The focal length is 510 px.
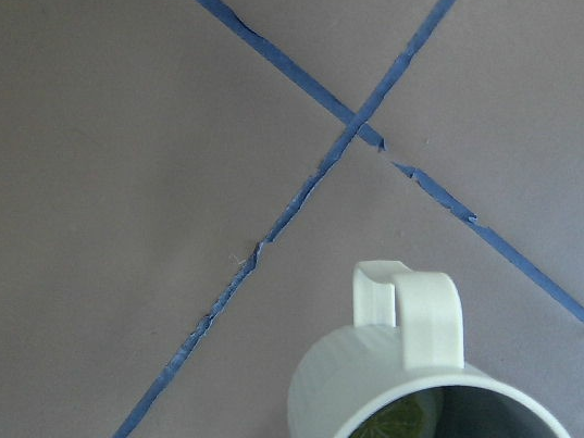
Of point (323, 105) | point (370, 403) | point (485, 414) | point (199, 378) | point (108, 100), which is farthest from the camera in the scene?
point (199, 378)

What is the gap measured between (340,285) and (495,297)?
5.27 inches

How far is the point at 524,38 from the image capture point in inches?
14.70

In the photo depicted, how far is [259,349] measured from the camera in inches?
14.89

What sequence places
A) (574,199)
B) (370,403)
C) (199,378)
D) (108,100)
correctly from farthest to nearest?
(574,199) > (199,378) > (108,100) > (370,403)

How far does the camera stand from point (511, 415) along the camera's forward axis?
6.97 inches

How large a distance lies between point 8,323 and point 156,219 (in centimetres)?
12.2

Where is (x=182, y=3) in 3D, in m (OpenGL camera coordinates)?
(-0.068, 0.134, -0.315)

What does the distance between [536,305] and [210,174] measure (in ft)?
0.959

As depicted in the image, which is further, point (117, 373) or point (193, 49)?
point (117, 373)

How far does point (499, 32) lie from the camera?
1.206 ft

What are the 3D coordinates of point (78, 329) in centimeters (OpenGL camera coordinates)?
(-14.8, -7.7, -34.4)

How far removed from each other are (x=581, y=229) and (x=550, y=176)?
57mm

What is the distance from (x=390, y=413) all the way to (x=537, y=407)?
5.5 centimetres

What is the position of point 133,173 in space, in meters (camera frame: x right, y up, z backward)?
(-0.104, 0.030, -0.330)

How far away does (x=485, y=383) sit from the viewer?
155 millimetres

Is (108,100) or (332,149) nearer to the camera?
(108,100)

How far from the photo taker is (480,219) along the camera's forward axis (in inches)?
15.66

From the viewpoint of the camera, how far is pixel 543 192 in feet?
1.330

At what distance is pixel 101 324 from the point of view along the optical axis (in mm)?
346

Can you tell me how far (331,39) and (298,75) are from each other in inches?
1.26

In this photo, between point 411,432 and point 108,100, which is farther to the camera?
point 108,100

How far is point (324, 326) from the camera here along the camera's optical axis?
387mm
